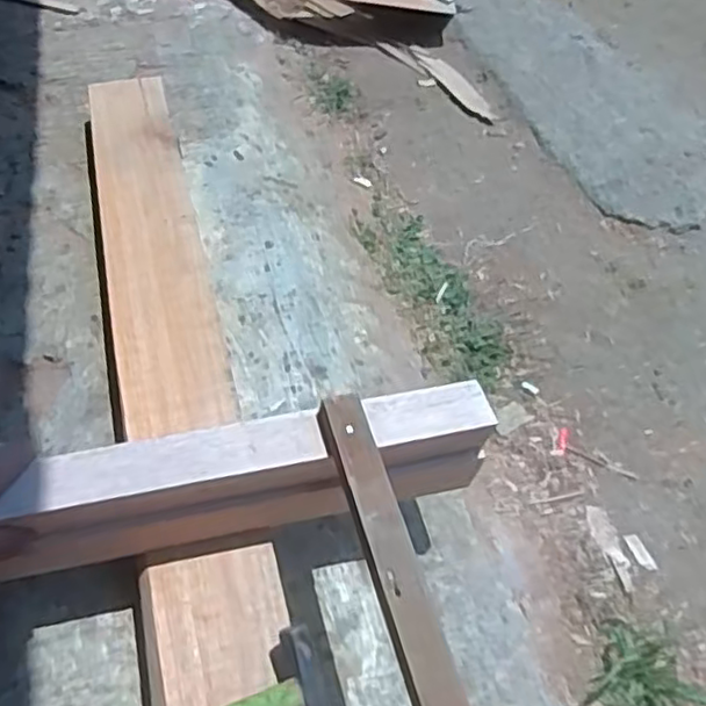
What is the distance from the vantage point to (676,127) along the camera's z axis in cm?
139.3

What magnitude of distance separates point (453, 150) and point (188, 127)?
0.48 meters

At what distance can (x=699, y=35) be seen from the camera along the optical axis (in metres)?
1.64

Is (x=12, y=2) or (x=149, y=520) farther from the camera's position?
(x=12, y=2)

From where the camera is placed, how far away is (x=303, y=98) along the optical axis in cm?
124.2

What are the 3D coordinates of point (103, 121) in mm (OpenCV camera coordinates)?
(-357, -331, 933)

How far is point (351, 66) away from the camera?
1.34 metres

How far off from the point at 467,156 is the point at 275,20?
52.3 cm

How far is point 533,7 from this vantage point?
5.041ft

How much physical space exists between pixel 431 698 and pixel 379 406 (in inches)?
8.20

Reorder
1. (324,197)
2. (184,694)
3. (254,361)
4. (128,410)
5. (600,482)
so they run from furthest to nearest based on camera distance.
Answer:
(324,197) > (600,482) > (254,361) > (128,410) > (184,694)

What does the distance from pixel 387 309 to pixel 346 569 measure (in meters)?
0.37

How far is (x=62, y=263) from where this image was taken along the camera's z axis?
0.86m

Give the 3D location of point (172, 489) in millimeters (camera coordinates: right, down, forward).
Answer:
(-143, 104, 562)

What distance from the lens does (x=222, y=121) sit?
41.08 inches

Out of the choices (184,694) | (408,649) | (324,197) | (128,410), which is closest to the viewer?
(408,649)

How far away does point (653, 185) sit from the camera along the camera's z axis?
1219mm

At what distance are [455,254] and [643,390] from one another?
0.986 ft

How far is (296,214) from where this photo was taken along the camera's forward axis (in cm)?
99.2

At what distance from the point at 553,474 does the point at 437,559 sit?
9.26 inches

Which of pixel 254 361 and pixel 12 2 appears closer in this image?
pixel 254 361

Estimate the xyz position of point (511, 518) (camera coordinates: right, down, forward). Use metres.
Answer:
(0.167, 0.175, 0.888)

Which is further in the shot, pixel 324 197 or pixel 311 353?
pixel 324 197
